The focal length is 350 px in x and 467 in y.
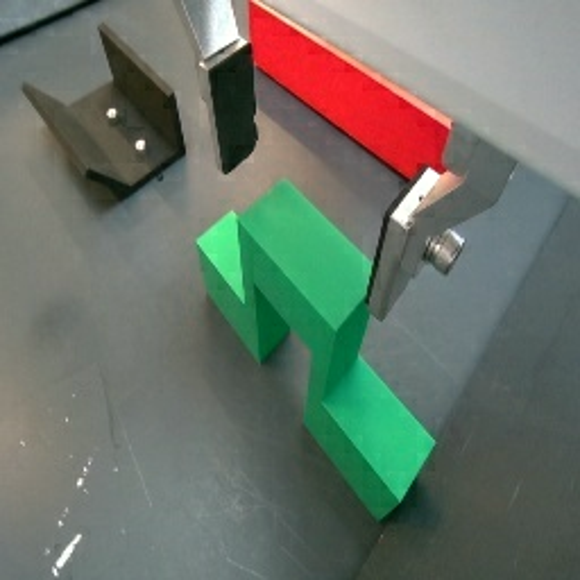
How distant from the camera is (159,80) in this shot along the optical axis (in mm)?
295

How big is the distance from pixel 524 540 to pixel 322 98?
0.298m

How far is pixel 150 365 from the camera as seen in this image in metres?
0.237

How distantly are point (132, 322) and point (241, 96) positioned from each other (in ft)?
0.515

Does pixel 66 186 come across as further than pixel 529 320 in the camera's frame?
Yes

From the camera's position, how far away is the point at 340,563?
0.189 m

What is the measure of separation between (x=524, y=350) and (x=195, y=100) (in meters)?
0.331

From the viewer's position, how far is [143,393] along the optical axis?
229 millimetres

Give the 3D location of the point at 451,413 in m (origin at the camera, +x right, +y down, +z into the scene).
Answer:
(0.108, 0.059, 0.224)

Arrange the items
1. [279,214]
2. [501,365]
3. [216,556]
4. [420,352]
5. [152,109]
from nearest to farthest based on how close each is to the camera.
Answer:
[279,214] < [216,556] < [501,365] < [420,352] < [152,109]

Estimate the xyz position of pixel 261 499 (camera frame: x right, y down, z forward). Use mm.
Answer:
(-13, 91, 202)

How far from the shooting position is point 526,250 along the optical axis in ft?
0.928

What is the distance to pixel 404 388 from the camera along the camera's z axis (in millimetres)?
232

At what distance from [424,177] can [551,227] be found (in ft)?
0.837

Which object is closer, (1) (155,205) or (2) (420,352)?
(2) (420,352)

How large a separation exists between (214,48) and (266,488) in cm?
17.2

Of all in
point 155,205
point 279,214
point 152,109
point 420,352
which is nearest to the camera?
point 279,214

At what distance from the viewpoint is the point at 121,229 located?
28.8cm

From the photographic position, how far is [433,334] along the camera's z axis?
0.249 meters

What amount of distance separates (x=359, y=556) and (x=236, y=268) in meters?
0.140

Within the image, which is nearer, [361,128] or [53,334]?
[53,334]

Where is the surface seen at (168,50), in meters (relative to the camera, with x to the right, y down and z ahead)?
(-0.132, -0.207, 0.405)

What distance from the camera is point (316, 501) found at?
0.202 meters
